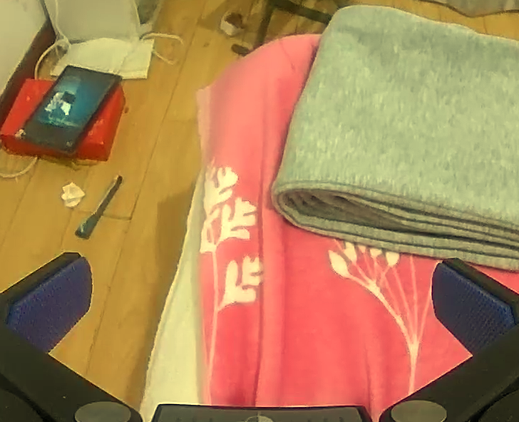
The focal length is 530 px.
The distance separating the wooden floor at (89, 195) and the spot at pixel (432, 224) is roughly 81.9 centimeters.
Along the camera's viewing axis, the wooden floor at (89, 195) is 105.9 centimeters out.
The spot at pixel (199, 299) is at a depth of 42.7 centimeters.
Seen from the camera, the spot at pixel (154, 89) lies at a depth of 121.4 centimeters.
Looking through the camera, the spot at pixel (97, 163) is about 109.9 centimeters away.
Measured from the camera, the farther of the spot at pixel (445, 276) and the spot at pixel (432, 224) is the spot at pixel (432, 224).
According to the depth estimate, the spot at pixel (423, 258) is 42.5 centimeters from the camera.
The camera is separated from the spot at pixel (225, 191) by 46.0 centimeters.
